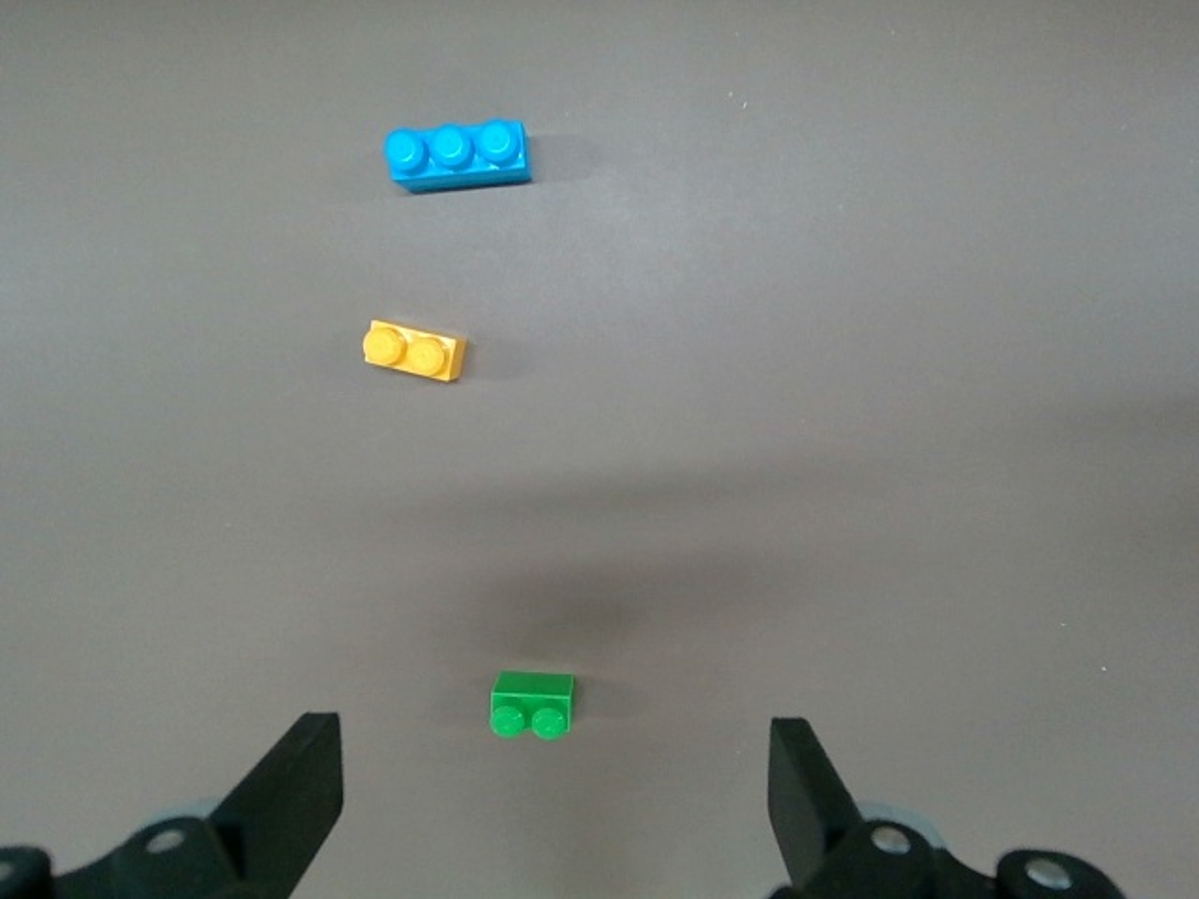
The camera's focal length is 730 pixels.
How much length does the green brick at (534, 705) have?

6.4 cm.

